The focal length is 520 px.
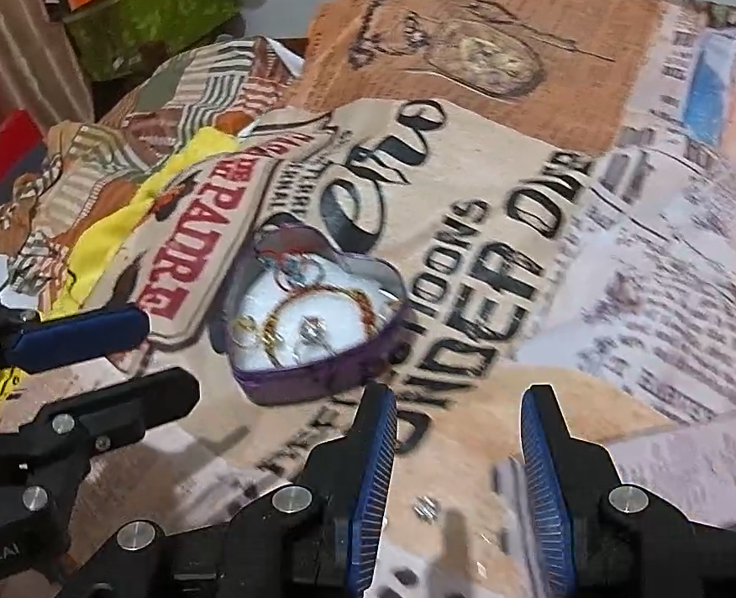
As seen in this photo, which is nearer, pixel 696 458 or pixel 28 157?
pixel 696 458

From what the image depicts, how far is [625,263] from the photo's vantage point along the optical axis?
0.283 meters

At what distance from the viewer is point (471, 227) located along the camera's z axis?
30.9 cm

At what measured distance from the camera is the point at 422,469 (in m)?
0.205

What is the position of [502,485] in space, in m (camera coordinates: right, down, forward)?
(0.053, 0.077, 0.198)

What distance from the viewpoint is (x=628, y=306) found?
9.93 inches

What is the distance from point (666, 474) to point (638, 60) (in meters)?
0.509

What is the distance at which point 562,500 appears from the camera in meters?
0.078

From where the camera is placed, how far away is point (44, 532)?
9.3cm

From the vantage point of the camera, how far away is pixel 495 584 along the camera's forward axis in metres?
0.171

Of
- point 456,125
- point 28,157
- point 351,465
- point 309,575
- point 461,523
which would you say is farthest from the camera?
point 28,157

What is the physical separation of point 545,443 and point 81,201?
2.890 feet

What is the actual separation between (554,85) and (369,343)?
0.374m

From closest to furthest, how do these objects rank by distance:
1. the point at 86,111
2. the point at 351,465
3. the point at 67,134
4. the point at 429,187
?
the point at 351,465, the point at 429,187, the point at 67,134, the point at 86,111

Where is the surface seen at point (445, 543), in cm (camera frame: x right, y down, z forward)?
(2.7, 9.5, 18.5)

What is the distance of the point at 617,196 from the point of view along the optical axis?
32.1 centimetres

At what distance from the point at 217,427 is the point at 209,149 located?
17.14 inches

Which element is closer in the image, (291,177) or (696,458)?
(696,458)

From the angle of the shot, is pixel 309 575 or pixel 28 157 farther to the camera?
pixel 28 157

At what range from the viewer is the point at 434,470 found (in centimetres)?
20.4

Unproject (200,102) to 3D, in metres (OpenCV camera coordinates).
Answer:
(-0.353, -0.390, 0.967)

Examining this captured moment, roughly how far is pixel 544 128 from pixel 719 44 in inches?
12.65

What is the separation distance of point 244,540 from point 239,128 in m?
0.898
